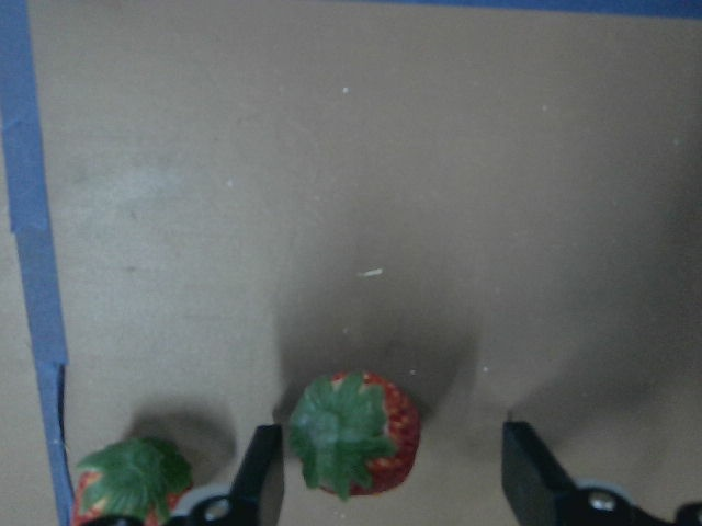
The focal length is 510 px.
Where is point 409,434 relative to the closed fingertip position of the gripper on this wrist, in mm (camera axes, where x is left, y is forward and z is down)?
(-2, -35, -16)

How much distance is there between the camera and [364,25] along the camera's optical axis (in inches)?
4.64

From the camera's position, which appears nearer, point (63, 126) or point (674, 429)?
point (63, 126)

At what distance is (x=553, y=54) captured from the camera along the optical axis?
0.119m

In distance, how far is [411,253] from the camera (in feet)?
0.441

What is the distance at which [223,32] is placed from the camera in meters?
0.119

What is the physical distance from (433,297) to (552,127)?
0.052 metres

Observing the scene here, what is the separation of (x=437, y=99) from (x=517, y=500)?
109mm

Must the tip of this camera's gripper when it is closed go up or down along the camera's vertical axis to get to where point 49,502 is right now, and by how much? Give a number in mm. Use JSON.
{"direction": "down", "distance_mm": 19}

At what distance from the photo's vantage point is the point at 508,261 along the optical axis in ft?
0.441

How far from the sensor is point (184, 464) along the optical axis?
0.471 ft

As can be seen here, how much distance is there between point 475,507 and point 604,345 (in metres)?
0.065

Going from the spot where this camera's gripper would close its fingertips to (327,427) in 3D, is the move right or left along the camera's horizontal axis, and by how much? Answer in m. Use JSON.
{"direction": "left", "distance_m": 0.018}

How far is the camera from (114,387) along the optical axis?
14.9 centimetres

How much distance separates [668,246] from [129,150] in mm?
140

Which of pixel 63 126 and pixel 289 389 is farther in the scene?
pixel 289 389

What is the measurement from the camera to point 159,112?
0.410ft

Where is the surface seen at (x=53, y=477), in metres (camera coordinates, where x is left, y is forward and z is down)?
(0.094, 0.160, 0.067)

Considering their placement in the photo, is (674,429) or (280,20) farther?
(674,429)

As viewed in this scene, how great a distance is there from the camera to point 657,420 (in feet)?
0.486

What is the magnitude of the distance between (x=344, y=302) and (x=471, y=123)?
5.7cm

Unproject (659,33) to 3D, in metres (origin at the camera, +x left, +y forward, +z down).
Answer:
(-0.071, 0.117, -0.053)

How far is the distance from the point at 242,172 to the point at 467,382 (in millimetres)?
85

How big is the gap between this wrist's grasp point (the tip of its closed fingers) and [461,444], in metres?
0.022

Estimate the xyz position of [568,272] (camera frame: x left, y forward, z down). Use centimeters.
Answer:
(-5.7, 13.5, 0.2)
